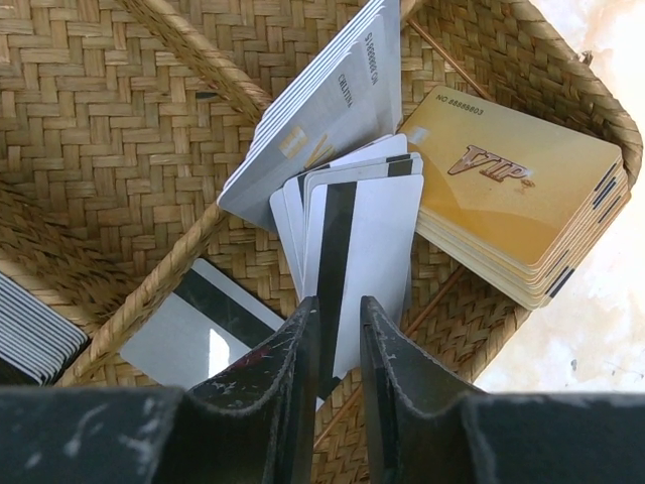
* **depth of pixel 152,345:** 19.1 centimeters.
* **pixel 224,148 to pixel 386,229 dist:** 8.4 centimeters.
* **excess range of pixel 224,148 relative to pixel 138,298:** 5.8 centimeters.
* **pixel 575,241 camera depth:** 14.2 centimeters.
* **depth of pixel 356,446:** 18.1 centimeters.
* **pixel 405,345 camera distance:** 10.0 centimeters.
* **pixel 386,229 observed depth:** 14.8 centimeters.
* **Euclidean pixel 152,345–pixel 138,298:** 6.7 centimeters.
